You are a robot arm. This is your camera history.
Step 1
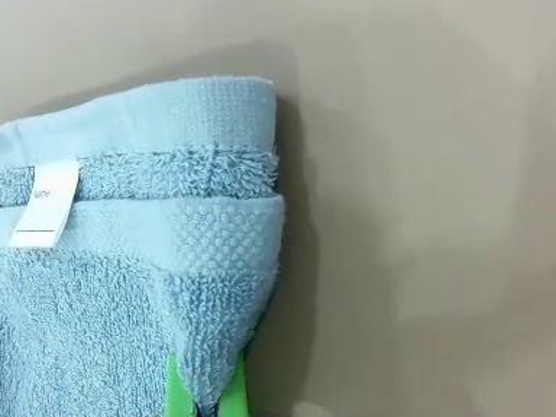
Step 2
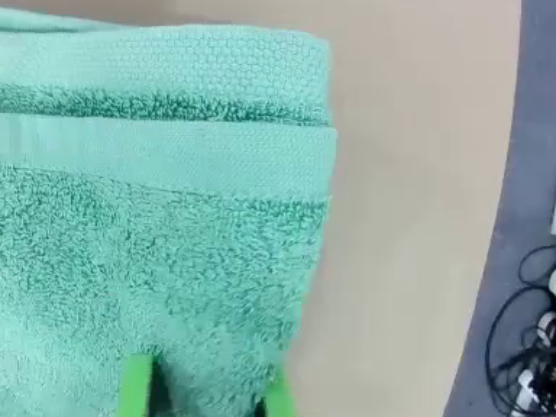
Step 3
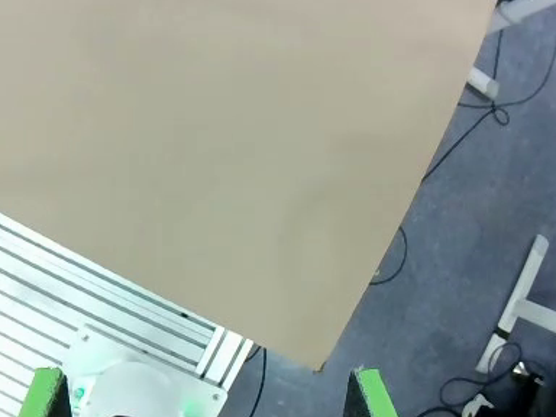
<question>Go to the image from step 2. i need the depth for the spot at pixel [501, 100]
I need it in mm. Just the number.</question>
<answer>237</answer>
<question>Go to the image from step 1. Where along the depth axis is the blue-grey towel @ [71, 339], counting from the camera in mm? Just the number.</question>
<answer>184</answer>
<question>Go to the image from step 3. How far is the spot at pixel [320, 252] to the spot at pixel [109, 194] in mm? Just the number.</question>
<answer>256</answer>
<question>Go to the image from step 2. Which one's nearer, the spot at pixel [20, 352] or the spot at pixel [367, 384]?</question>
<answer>spot at pixel [20, 352]</answer>
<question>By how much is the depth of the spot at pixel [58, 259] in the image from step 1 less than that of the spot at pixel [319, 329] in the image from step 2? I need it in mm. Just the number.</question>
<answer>67</answer>
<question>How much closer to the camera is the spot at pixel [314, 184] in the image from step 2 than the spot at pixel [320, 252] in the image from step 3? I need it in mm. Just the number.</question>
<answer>465</answer>
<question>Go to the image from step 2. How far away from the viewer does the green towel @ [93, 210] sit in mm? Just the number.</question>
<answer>163</answer>
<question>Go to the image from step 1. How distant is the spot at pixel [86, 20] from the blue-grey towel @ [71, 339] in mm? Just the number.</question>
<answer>121</answer>
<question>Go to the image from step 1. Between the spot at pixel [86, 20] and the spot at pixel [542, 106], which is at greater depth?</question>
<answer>spot at pixel [86, 20]</answer>
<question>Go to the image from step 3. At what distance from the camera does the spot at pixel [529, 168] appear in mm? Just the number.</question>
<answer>1665</answer>
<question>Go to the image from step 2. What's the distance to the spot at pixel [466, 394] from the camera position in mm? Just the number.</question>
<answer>1485</answer>
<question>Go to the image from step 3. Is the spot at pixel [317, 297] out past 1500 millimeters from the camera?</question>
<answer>Nope</answer>
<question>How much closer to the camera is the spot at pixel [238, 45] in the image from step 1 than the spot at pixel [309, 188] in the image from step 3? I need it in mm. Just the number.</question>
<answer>475</answer>
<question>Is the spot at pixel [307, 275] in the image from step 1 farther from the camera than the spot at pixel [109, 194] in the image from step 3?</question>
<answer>Nope</answer>
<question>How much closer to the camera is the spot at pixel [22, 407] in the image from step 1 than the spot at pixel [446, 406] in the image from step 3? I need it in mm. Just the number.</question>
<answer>1459</answer>
